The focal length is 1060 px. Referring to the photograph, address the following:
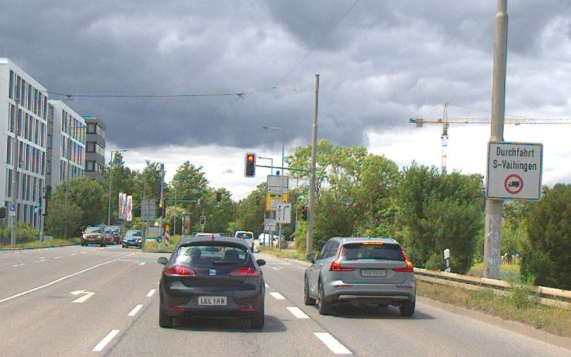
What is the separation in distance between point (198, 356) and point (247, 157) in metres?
51.0

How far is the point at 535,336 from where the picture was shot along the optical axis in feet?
55.0

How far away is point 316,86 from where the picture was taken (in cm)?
6514

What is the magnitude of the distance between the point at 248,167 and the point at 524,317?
46.8 m

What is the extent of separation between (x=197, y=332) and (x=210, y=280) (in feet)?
2.82

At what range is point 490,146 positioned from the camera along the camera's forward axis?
24.3 meters

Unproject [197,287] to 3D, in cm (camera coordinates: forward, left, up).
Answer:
(1635, 136, -160)

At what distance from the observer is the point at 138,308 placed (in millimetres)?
21837

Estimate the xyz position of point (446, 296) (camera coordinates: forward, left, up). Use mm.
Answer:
(23611, -3576, -2499)

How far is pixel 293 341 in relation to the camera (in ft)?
50.9

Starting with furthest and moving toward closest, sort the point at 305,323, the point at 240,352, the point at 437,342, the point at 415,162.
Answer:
the point at 415,162, the point at 305,323, the point at 437,342, the point at 240,352

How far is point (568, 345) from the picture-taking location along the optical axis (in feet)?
49.7

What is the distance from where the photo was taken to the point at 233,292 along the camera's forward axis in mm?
16436

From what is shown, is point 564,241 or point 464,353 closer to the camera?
point 464,353

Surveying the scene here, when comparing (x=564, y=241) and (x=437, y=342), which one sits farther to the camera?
(x=564, y=241)

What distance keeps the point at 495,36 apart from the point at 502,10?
23.1 inches

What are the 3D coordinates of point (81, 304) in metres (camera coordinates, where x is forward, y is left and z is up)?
(22.61, 4.37, -2.57)

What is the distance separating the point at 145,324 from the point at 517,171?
33.7 feet

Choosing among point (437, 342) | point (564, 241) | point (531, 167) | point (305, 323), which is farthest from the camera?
point (564, 241)

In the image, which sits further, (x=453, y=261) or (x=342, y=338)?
(x=453, y=261)

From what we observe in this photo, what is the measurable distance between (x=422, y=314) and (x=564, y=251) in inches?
1281

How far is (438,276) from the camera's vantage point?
91.9 feet

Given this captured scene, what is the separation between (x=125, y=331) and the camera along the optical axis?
16.4 meters
